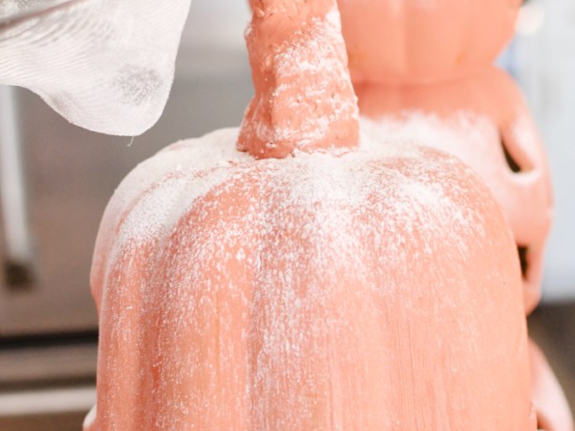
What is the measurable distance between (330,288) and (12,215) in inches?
50.3

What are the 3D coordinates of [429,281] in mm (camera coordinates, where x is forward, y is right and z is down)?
(487, 74, 35)

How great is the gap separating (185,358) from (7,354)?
4.36 ft

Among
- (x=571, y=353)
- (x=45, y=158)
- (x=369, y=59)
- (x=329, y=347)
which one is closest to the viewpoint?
(x=329, y=347)

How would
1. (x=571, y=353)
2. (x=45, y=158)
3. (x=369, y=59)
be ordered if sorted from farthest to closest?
(x=571, y=353) > (x=45, y=158) > (x=369, y=59)

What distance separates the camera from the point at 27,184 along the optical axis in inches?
65.3

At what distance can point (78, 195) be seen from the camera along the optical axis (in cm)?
168

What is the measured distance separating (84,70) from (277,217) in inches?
5.1

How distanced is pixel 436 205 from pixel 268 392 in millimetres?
135

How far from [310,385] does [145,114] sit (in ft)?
0.59

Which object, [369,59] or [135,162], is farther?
[135,162]

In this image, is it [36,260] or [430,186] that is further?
[36,260]

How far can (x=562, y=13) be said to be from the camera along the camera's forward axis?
8.99 feet

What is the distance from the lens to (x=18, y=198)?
164cm

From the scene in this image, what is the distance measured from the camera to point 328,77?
52cm

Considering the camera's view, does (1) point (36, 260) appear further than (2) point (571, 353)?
No

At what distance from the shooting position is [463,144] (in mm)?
687

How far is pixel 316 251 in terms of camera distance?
0.48m

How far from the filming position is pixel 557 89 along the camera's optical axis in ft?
9.12

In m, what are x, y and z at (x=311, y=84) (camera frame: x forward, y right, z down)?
(0.52, 0.01, -0.07)

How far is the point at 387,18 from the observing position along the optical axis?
2.17 ft

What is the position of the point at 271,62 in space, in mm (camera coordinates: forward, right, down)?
(522, -9, -87)

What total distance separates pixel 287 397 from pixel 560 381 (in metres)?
2.13
